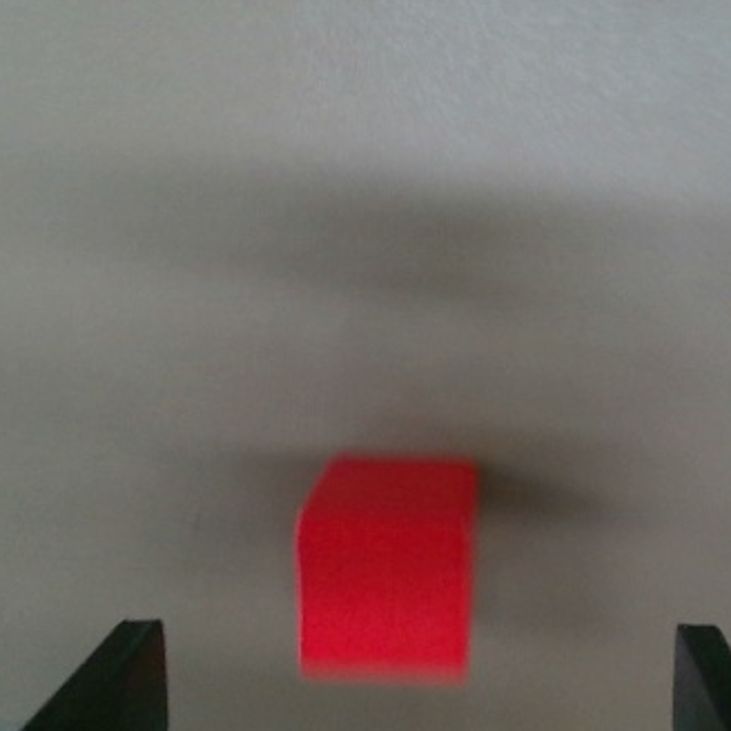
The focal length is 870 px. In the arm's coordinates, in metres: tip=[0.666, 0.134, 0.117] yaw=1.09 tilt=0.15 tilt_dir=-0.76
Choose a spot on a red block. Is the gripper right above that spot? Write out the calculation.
Red block: at (388, 520)
Where the gripper would land: (460, 420)
Gap right in the image ≈ -0.016 m
Gap up in the image ≈ -0.008 m
Image right, in the arm's axes = (cos(yaw), sin(yaw)) = (cos(1.09), sin(1.09)) = (0.462, 0.887)
Image up, in the arm's axes = (-sin(yaw), cos(yaw)) = (-0.887, 0.462)
Move = gap right × image right + gap up × image up = -0.016 × (0.462, 0.887) + (-0.008) × (-0.887, 0.462) = (0.000, -0.018) m
New position = tip + move = (0.666, 0.134) + (0.000, -0.018) = (0.666, 0.116) m
Distance to move = √(0.000² + (-0.018)²) = 0.018 m
Lined up (within 0.02 m)? 0.018 < 0.02, so yes
